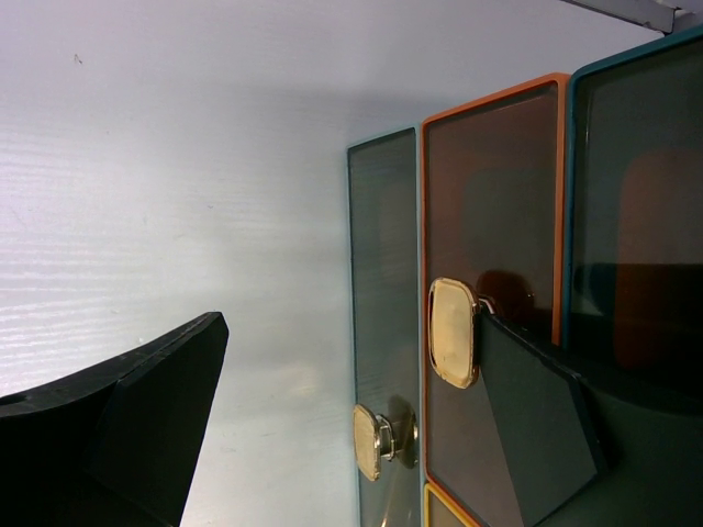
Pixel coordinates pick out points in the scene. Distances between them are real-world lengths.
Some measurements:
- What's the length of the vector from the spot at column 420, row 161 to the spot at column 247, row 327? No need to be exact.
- ~13 cm
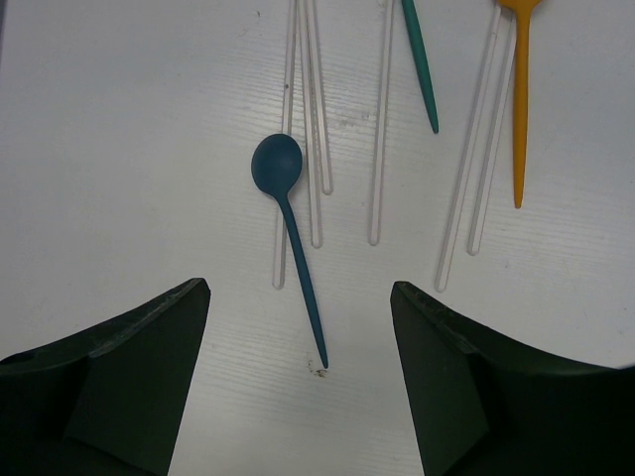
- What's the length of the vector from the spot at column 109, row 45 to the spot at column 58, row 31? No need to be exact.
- ~4 cm
